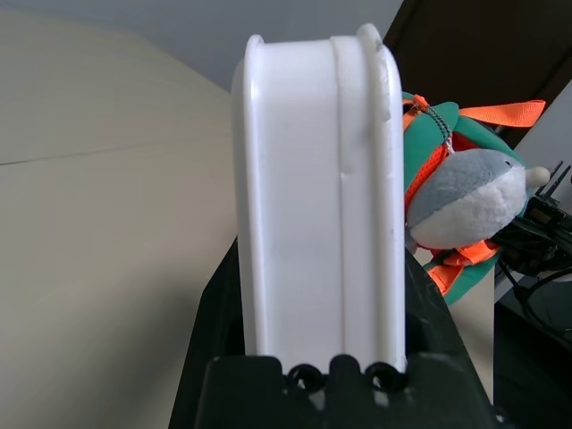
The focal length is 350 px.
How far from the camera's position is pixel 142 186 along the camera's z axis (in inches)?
16.70

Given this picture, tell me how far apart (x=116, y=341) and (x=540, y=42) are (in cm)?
218.2

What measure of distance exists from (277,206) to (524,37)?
2182 mm

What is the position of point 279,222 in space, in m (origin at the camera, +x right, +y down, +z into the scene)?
(-0.002, 0.001, 0.065)

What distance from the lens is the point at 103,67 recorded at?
2.159ft

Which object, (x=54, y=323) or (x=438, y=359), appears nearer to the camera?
(x=438, y=359)

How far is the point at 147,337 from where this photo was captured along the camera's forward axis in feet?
0.899

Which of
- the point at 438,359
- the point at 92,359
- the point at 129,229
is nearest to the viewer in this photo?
the point at 438,359

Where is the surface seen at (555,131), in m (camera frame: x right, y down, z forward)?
(1.470, -0.469, 1.918)

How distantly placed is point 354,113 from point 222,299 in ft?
0.162

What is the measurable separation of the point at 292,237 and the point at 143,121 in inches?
22.37

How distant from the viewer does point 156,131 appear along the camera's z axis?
552 millimetres

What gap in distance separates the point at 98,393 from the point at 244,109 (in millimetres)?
242

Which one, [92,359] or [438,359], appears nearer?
[438,359]

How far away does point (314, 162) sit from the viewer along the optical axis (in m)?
0.065

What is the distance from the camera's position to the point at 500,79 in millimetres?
1817

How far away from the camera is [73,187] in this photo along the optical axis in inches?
14.44

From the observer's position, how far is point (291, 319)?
6.7 centimetres

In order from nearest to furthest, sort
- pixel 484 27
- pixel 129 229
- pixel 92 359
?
1. pixel 92 359
2. pixel 129 229
3. pixel 484 27

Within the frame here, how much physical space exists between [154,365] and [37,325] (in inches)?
3.32

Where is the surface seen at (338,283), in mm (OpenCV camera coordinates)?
(9, 13, 66)

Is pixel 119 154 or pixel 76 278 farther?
pixel 119 154

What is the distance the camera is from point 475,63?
181.6cm
